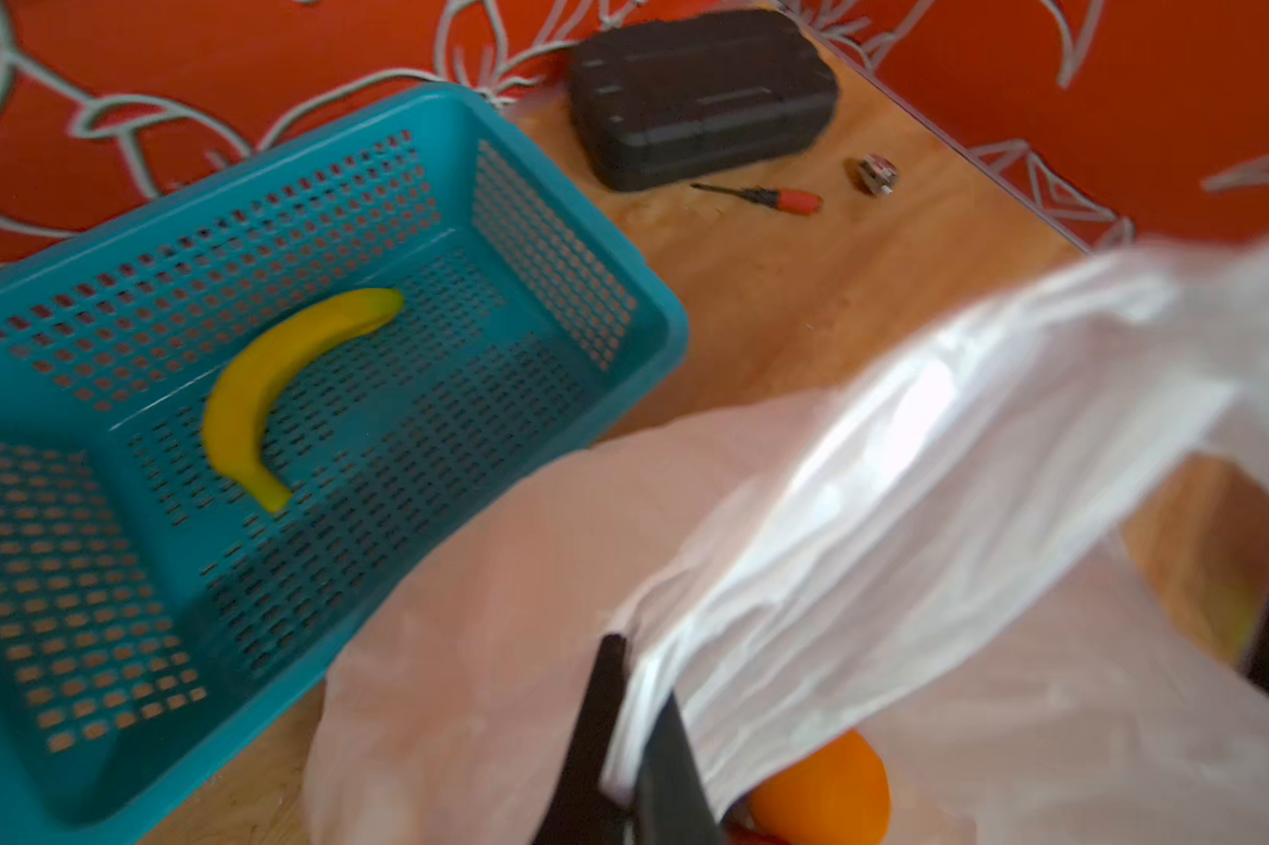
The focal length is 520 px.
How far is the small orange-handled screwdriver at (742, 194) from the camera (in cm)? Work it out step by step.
Actual size ≈ 12.1 cm
Edges: (694, 187), (821, 206)
Size in pixels = √((821 − 694)² + (206 − 187)²) = 128 px
Depth = focal length × actual size ÷ size in pixels = 520 × 12.1 ÷ 128 = 49.2 cm
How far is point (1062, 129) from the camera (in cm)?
57.6
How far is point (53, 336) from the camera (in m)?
0.291
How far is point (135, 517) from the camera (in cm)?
32.0
